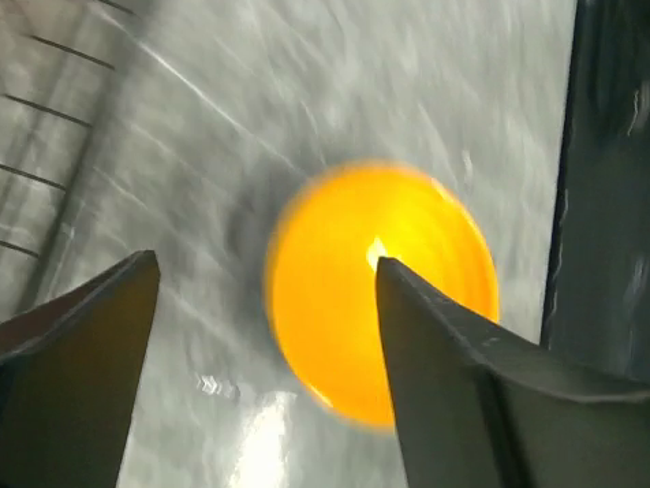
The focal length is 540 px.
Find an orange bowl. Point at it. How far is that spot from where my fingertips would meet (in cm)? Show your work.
Where the fingertips would meet: at (266, 266), depth ≈ 14.9 cm
Orange bowl: at (369, 212), depth ≈ 29.4 cm
Ahead = object depth - fingertip depth = 29.4 - 14.9 = 14.5 cm
Right of the fingertips ≈ 5.1 cm
Down from the fingertips ≈ -1.2 cm
Total distance = √(ahead² + right² + down²) = √(14.5² + 5.1² + (-1.2)²) = 15.4 cm
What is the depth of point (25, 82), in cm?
29.9
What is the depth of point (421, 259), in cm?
29.9
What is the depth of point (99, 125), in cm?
30.6
